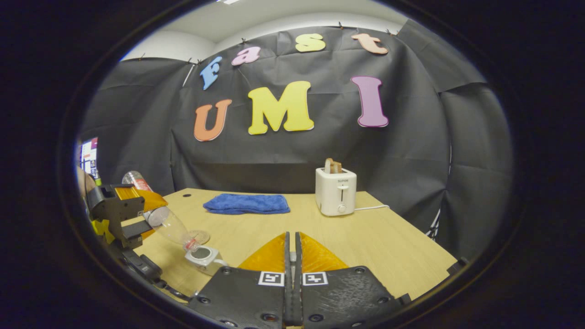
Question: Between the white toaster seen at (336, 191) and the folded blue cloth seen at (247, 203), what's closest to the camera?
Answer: white toaster

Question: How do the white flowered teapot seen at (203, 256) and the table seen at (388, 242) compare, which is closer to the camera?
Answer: white flowered teapot

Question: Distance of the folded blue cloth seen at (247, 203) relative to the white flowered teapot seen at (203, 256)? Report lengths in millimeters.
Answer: 384

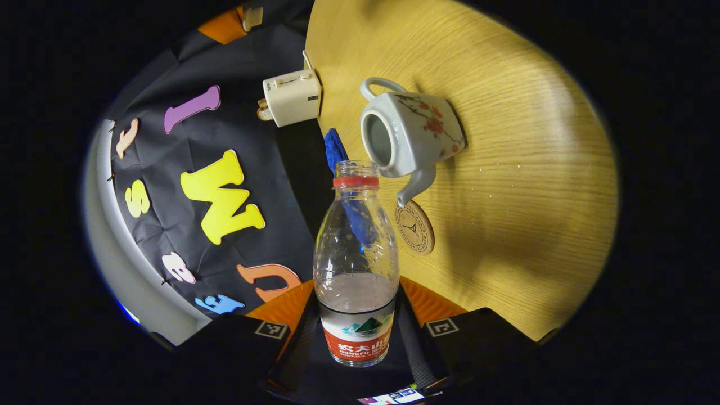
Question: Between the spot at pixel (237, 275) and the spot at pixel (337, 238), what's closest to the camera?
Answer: spot at pixel (337, 238)

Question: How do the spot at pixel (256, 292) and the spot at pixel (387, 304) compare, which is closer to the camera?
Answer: spot at pixel (387, 304)

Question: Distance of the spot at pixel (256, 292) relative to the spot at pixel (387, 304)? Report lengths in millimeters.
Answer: 869

